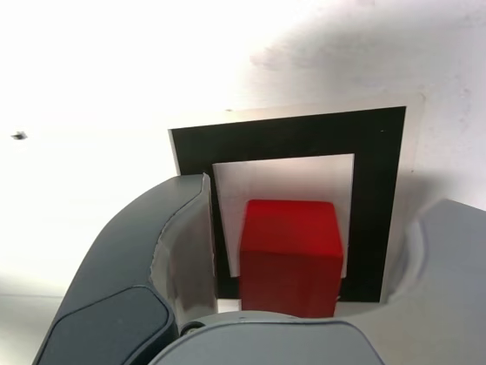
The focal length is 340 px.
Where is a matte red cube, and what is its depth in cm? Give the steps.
Position in the image: (291, 252)
Edges: (240, 257), (342, 260)
Size in pixels = √((342 − 240)² + (260 − 257)²) = 102 px
True size ≈ 3.9 cm
Depth = focal length × true size / size in pixels = 340 × 3.9 / 102 = 13.0 cm
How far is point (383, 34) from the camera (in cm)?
12.0
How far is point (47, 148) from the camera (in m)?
0.173
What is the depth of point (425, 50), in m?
0.120
